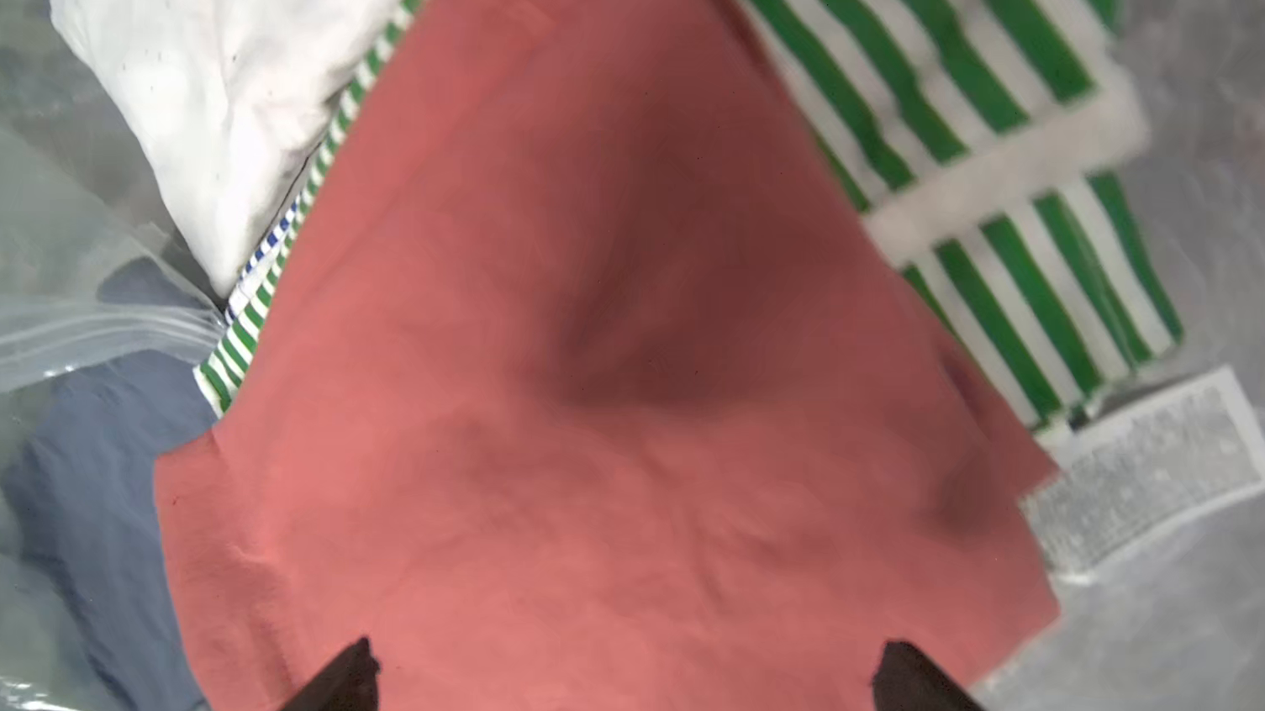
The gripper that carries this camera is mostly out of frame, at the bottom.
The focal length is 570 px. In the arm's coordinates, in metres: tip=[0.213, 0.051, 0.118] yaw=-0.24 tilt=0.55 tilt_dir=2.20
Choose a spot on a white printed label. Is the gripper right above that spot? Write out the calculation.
White printed label: pixel (1178, 455)
Spot straight below the gripper: (682, 570)
Gap right in the image ~ 0.111 m
Gap up in the image ~ 0.022 m
Image right, in the arm's axes = (cos(yaw), sin(yaw)) = (cos(-0.24), sin(-0.24)) = (0.971, -0.238)
Image up, in the arm's axes = (-sin(yaw), cos(yaw)) = (0.238, 0.971)
Move = gap right * image right + gap up * image up = 0.111 * (0.971, -0.238) + 0.022 * (0.238, 0.971) = (0.113, -0.005) m
New position = tip + move = (0.213, 0.051) + (0.113, -0.005) = (0.326, 0.046) m
Length of the move = sqrt(0.113**2 + (-0.005)**2) = 0.113 m
Lined up (within 0.02 m)? 0.113 >= 0.02, so no
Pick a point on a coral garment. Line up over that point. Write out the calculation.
Coral garment: pixel (573, 458)
Spot straight below the gripper: (682, 570)
Gap right in the image ~ -0.026 m
Gap up in the image ~ 0.023 m
Image right, in the arm's axes = (cos(yaw), sin(yaw)) = (cos(-0.24), sin(-0.24)) = (0.971, -0.238)
Image up, in the arm's axes = (-sin(yaw), cos(yaw)) = (0.238, 0.971)
Move = gap right * image right + gap up * image up = -0.026 * (0.971, -0.238) + 0.023 * (0.238, 0.971) = (-0.020, 0.029) m
New position = tip + move = (0.213, 0.051) + (-0.020, 0.029) = (0.193, 0.080) m
Length of the move = sqrt((-0.020)**2 + 0.029**2) = 0.035 m
Already lined up (within 0.02 m)? 0.035 >= 0.02, so no
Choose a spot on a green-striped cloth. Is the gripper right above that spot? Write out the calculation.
Green-striped cloth: pixel (937, 62)
Spot straight below the gripper: (682, 570)
Gap right in the image ~ 0.044 m
Gap up in the image ~ 0.099 m
Image right, in the arm's axes = (cos(yaw), sin(yaw)) = (cos(-0.24), sin(-0.24)) = (0.971, -0.238)
Image up, in the arm's axes = (-sin(yaw), cos(yaw)) = (0.238, 0.971)
Move = gap right * image right + gap up * image up = 0.044 * (0.971, -0.238) + 0.099 * (0.238, 0.971) = (0.066, 0.086) m
New position = tip + move = (0.213, 0.051) + (0.066, 0.086) = (0.279, 0.137) m
Length of the move = sqrt(0.066**2 + 0.086**2) = 0.108 m
Lined up (within 0.02 m)? 0.108 >= 0.02, so no
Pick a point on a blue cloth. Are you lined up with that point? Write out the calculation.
Blue cloth: pixel (125, 409)
Spot straight below the gripper: (682, 570)
Gap right in the image ~ -0.296 m
Gap up in the image ~ 0.002 m
Image right, in the arm's axes = (cos(yaw), sin(yaw)) = (cos(-0.24), sin(-0.24)) = (0.971, -0.238)
Image up, in the arm's axes = (-sin(yaw), cos(yaw)) = (0.238, 0.971)
Move = gap right * image right + gap up * image up = -0.296 * (0.971, -0.238) + 0.002 * (0.238, 0.971) = (-0.287, 0.072) m
New position = tip + move = (0.213, 0.051) + (-0.287, 0.072) = (-0.074, 0.123) m
Length of the move = sqrt((-0.287)**2 + 0.072**2) = 0.296 m
Lined up (within 0.02 m)? 0.296 >= 0.02, so no
